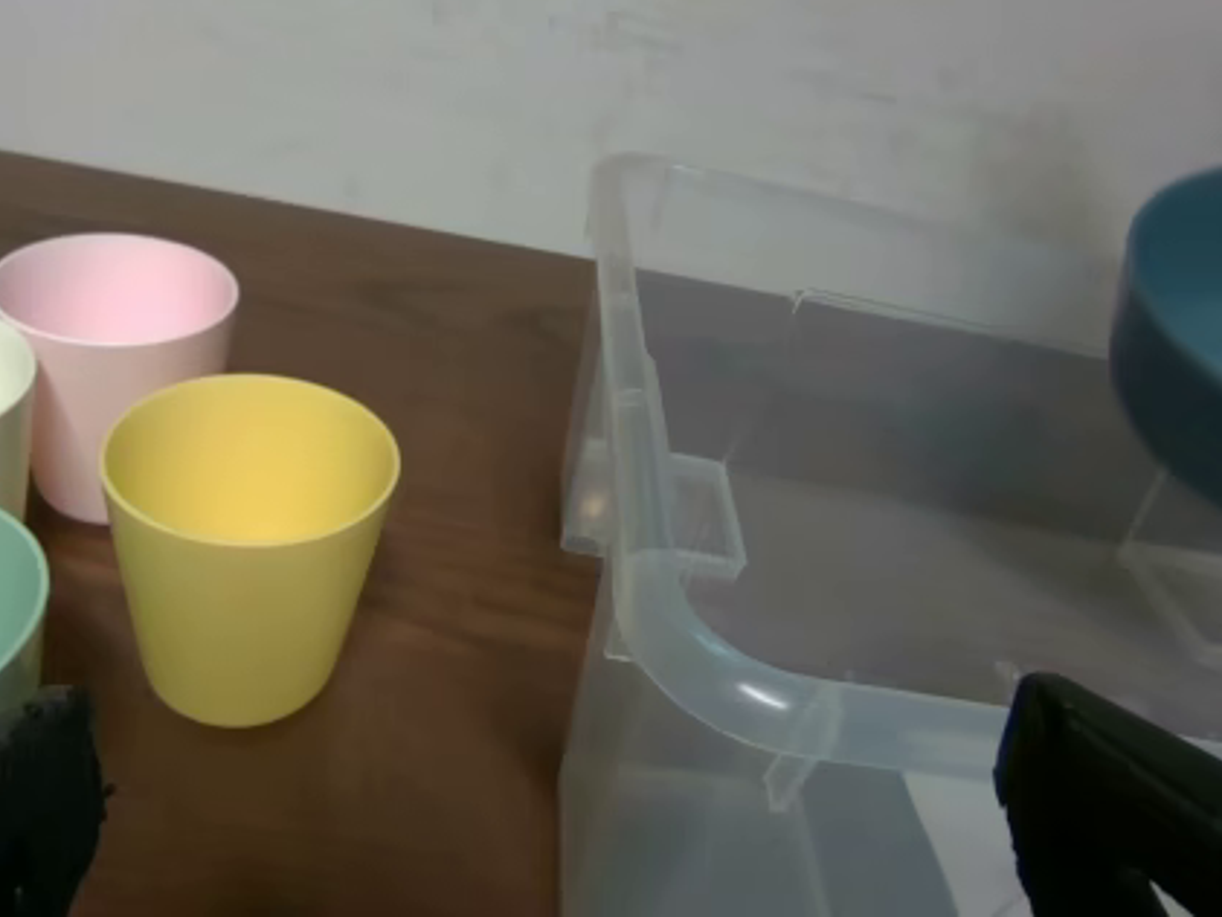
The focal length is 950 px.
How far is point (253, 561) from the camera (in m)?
0.230
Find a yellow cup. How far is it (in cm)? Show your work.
Location: (251, 465)
Opposite edges: (171, 702), (279, 377)
Size in the image = sqrt((279 - 171)**2 + (702 - 377)**2) = 342 px
Actual size ~ 9.9 cm
Distance from the camera = focal length * actual size / size in the image = 950 * 9.9 / 342 = 27.5 cm
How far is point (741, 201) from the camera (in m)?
0.367
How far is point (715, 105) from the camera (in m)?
0.569
